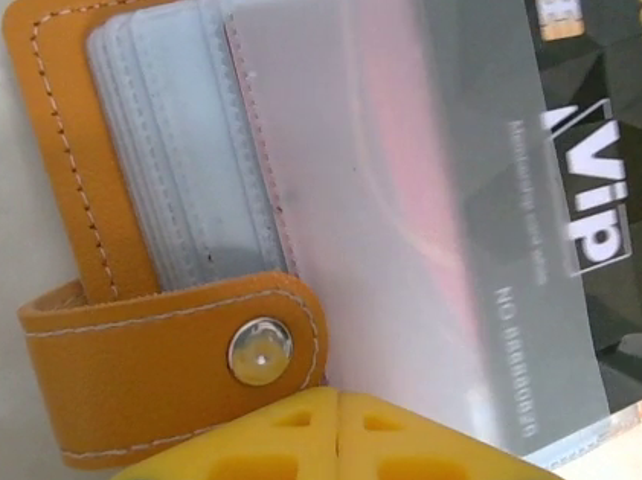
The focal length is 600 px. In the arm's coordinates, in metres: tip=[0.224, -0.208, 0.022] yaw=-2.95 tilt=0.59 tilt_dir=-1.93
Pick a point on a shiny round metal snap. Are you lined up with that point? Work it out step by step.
Shiny round metal snap: at (260, 351)
Going straight down, the gripper lands at: (315, 402)
Error right in the picture ≈ -0.015 m
Error up in the picture ≈ 0.014 m
Picture right, in the arm's axes = (cos(yaw), sin(yaw)) = (cos(-2.95), sin(-2.95)) = (-0.982, -0.190)
Picture up, in the arm's axes = (-sin(yaw), cos(yaw)) = (0.190, -0.982)
Move = error right · picture right + error up · picture up = -0.015 · (-0.982, -0.190) + 0.014 · (0.190, -0.982) = (0.017, -0.011) m
Target = tip + move = (0.224, -0.208) + (0.017, -0.011) = (0.241, -0.219) m
Distance to move = √(0.017² + (-0.011)²) = 0.02025 m
Lined up (within 0.02 m)? 0.02025 ≥ 0.02, so no
